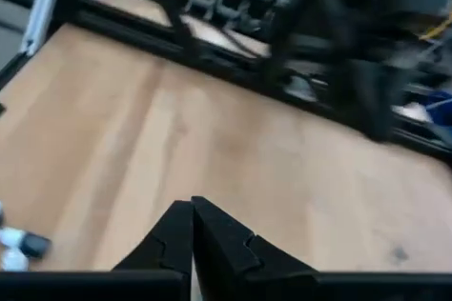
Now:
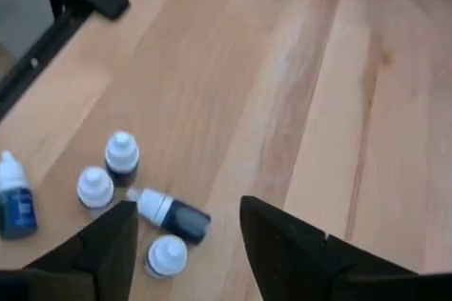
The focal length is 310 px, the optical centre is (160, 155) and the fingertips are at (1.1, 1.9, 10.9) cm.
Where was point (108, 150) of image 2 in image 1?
out of view
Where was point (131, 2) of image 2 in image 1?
[6, 107]
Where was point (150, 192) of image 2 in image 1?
[10, 230]
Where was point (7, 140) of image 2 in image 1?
out of view
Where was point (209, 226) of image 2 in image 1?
[50, 245]
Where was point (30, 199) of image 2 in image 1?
out of view
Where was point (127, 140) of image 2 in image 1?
out of view
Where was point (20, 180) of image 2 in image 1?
out of view
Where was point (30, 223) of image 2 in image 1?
out of view
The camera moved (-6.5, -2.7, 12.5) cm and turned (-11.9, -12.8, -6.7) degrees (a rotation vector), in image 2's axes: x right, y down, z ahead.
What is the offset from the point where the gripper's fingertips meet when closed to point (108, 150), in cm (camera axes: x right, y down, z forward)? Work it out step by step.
In image 1: out of view, so can't triangulate
Depth ≈ 15.5 cm
Right of the camera = (x - centre x) * depth / focal length = (108 - 160) * 15.5 / 310 = -2.6 cm
Down from the camera = (y - centre y) * depth / focal length = (150 - 155) * 15.5 / 310 = -0.2 cm
From the fingertips = (right, down, depth) - fingertips = (-2.6, -0.2, 15.5) - (1.1, 1.9, 10.9) = (-3.7, -2.1, 4.6) cm
Is that point where the fingertips would close? no
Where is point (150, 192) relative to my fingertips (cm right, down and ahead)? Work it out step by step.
In image 1: (10, 230)
Lens distortion: small
With the camera's turn undone = (10, 230) rotated by (11.9, 12.8, 6.7) degrees = (87, 149)
Shift in x = 87 - 150 = -63 px
Pixels from centre = 87 - 160 = -73 px
Depth = (focal length * move right - pixels from centre * move ahead) / shift = (310 * (-6.5) - (-73) * 12.5) / (-63) = (-2015 - (-912.5)) / (-63) = -1102.5 / (-63) = 17.5 cm
Right of the camera = (x - centre x) * depth / focal length = (150 - 160) * 17.5 / 310 = -0.6 cm
Down from the camera = (y - centre y) * depth / focal length = (192 - 155) * 17.5 / 310 = 2.1 cm
From the fingertips = (right, down, depth) - fingertips = (-0.6, 2.1, 17.5) - (1.1, 1.9, 10.9) = (-1.7, 0.2, 6.6) cm
Is that point where the fingertips would close? no
